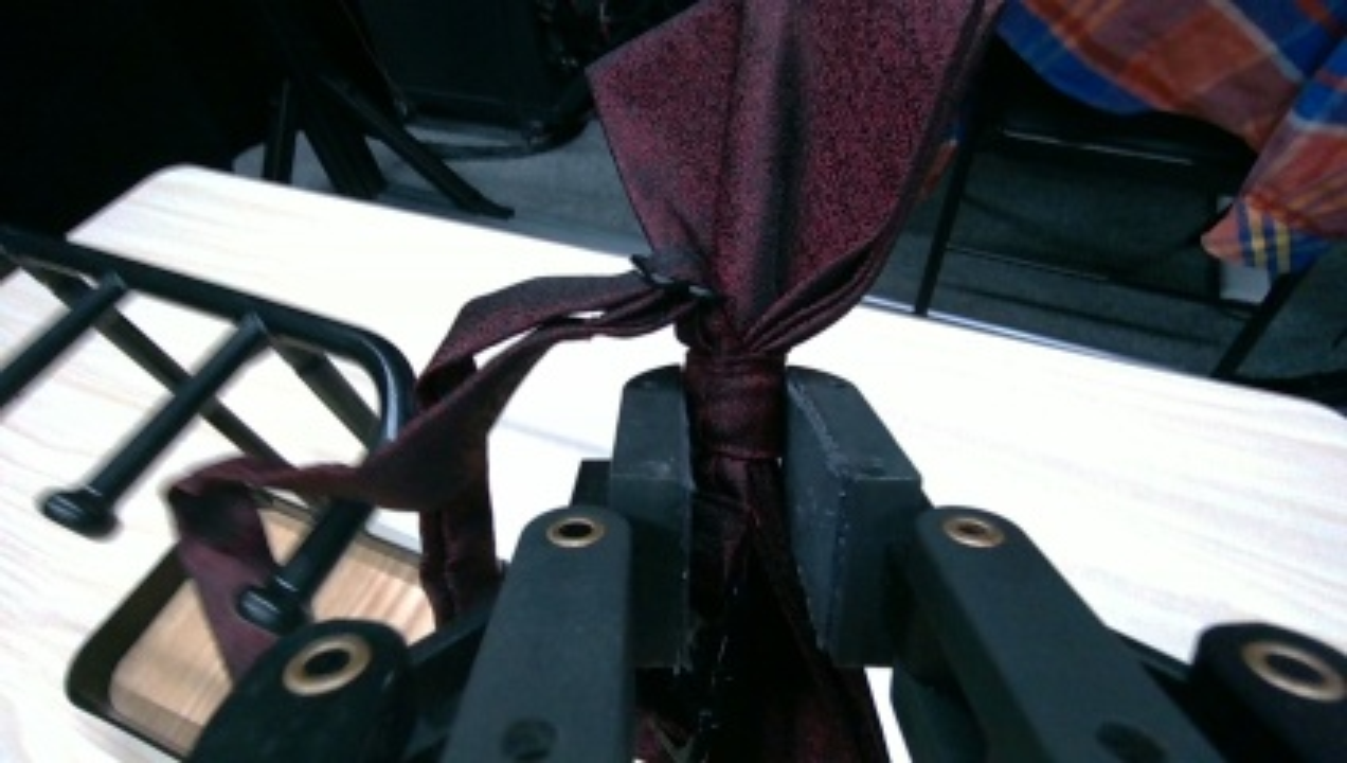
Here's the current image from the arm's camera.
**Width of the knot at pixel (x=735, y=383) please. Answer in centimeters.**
about 1.3 cm

